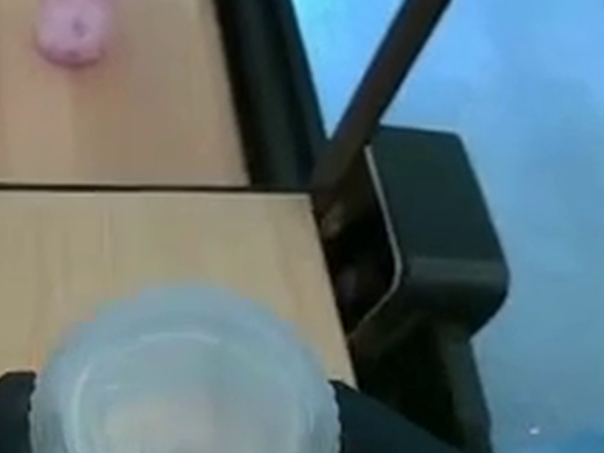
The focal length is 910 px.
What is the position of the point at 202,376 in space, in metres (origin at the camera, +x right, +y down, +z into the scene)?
(-0.011, 0.016, 0.098)

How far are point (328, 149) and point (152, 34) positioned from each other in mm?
119

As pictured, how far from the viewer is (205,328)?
101 millimetres

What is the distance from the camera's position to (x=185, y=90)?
28.5 centimetres

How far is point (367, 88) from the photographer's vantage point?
0.598 feet

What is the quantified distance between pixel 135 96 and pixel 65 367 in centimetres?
19.1

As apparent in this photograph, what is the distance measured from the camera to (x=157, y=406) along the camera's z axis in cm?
9.5

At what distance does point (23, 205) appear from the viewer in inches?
7.27

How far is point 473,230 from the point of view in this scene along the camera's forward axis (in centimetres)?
20.4

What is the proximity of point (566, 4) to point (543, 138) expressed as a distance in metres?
0.37

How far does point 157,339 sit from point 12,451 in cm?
2.4

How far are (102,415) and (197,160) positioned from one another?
0.596 ft

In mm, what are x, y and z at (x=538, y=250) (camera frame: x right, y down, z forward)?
(327, 37, 1400)

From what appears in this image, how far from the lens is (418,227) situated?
0.652ft

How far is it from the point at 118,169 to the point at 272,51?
0.07 meters

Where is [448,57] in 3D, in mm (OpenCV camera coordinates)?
(232, -280, 1615)

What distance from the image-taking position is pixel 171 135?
0.27 m

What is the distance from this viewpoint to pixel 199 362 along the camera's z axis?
0.10 metres
